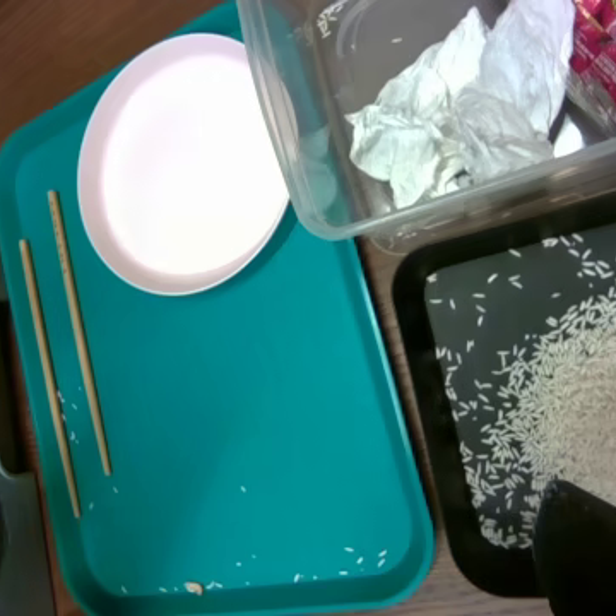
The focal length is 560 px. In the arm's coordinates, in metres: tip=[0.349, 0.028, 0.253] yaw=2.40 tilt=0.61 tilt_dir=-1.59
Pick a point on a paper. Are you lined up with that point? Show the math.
Paper: pixel (452, 129)
Where the gripper would land if lowered vertically: (451, 374)
Offset right in the picture ≈ 0.005 m
Offset up in the picture ≈ 0.134 m
Picture right, in the arm's axes = (cos(yaw), sin(yaw)) = (cos(2.40), sin(2.40)) = (-0.737, 0.675)
Picture up, in the arm's axes = (-sin(yaw), cos(yaw)) = (-0.675, -0.737)
Move = offset right × picture right + offset up × picture up = 0.005 × (-0.737, 0.675) + 0.134 × (-0.675, -0.737) = (-0.094, -0.095) m
Target = tip + move = (0.349, 0.028) + (-0.094, -0.095) = (0.255, -0.067) m
Distance to move = √((-0.094)² + (-0.095)²) = 0.134 m
Lined up (within 0.02 m)? 0.134 ≥ 0.02, so no
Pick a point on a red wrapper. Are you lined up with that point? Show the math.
Red wrapper: pixel (604, 62)
Where the gripper would land if lowered vertically: (451, 374)
Offset right in the picture ≈ 0.075 m
Offset up in the picture ≈ 0.155 m
Picture right, in the arm's axes = (cos(yaw), sin(yaw)) = (cos(2.40), sin(2.40)) = (-0.737, 0.675)
Picture up, in the arm's axes = (-sin(yaw), cos(yaw)) = (-0.675, -0.737)
Move = offset right × picture right + offset up × picture up = 0.075 × (-0.737, 0.675) + 0.155 × (-0.675, -0.737) = (-0.160, -0.064) m
Target = tip + move = (0.349, 0.028) + (-0.160, -0.064) = (0.189, -0.036) m
Distance to move = √((-0.160)² + (-0.064)²) = 0.172 m
Lined up (within 0.02 m)? 0.172 ≥ 0.02, so no
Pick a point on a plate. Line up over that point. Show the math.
Plate: pixel (182, 189)
Where the gripper would land if lowered vertically: (451, 374)
Offset right in the picture ≈ -0.190 m
Offset up in the picture ≈ 0.127 m
Picture right, in the arm's axes = (cos(yaw), sin(yaw)) = (cos(2.40), sin(2.40)) = (-0.737, 0.675)
Picture up, in the arm's axes = (-sin(yaw), cos(yaw)) = (-0.675, -0.737)
Move = offset right × picture right + offset up × picture up = -0.190 × (-0.737, 0.675) + 0.127 × (-0.675, -0.737) = (0.054, -0.222) m
Target = tip + move = (0.349, 0.028) + (0.054, -0.222) = (0.403, -0.194) m
Distance to move = √(0.054² + (-0.222)²) = 0.228 m
Already lined up (within 0.02 m)? 0.228 ≥ 0.02, so no
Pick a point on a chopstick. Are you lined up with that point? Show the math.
Chopstick: pixel (53, 195)
Where the gripper would land if lowered vertically: (451, 374)
Offset right in the picture ≈ -0.322 m
Offset up in the picture ≈ 0.135 m
Picture right, in the arm's axes = (cos(yaw), sin(yaw)) = (cos(2.40), sin(2.40)) = (-0.737, 0.675)
Picture up, in the arm's axes = (-sin(yaw), cos(yaw)) = (-0.675, -0.737)
Move = offset right × picture right + offset up × picture up = -0.322 × (-0.737, 0.675) + 0.135 × (-0.675, -0.737) = (0.146, -0.317) m
Target = tip + move = (0.349, 0.028) + (0.146, -0.317) = (0.495, -0.289) m
Distance to move = √(0.146² + (-0.317)²) = 0.349 m
Lined up (within 0.02 m)? 0.349 ≥ 0.02, so no
